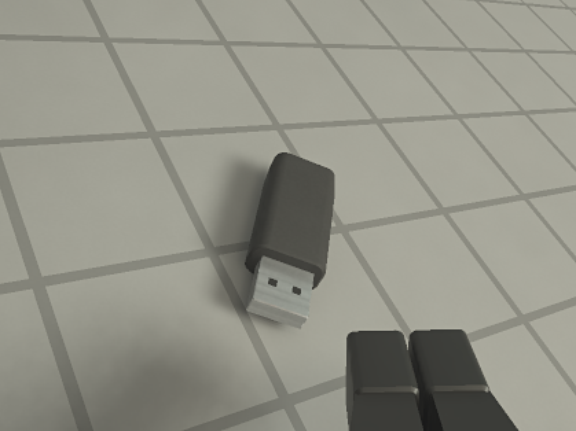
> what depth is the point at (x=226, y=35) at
Its depth is about 21 centimetres.
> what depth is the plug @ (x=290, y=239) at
Its depth is about 15 centimetres.
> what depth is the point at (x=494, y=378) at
Its depth is about 15 centimetres.
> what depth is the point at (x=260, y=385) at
Its depth is about 13 centimetres.
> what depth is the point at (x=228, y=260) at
Its depth is about 15 centimetres.
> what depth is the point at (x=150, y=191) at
Its depth is about 15 centimetres.
